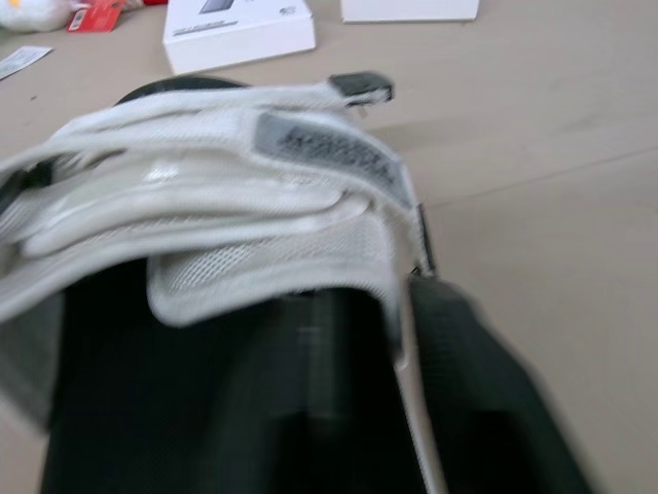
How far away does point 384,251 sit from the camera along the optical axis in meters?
0.085

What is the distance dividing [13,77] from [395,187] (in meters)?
0.484

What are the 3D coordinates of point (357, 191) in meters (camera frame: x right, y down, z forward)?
(0.006, -0.013, 0.092)

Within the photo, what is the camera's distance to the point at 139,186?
0.095m

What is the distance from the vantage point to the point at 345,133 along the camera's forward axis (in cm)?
10.1

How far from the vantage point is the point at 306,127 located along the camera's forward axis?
0.100 metres

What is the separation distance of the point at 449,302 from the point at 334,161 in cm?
4.3

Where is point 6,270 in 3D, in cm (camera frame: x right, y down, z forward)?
(-7.8, 0.5, 9.4)

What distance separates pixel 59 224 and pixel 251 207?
48 mm

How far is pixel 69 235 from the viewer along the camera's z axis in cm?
9.4

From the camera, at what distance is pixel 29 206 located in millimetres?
100

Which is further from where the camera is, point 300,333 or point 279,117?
point 279,117

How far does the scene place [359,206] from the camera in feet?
0.301

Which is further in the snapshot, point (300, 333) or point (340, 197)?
point (340, 197)

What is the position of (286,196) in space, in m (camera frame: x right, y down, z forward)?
(-0.010, -0.012, 0.090)

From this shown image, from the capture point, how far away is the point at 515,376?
0.212ft

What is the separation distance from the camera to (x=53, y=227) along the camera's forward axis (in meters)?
0.095

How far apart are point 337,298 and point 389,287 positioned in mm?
12

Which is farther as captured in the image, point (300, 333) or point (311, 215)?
point (311, 215)
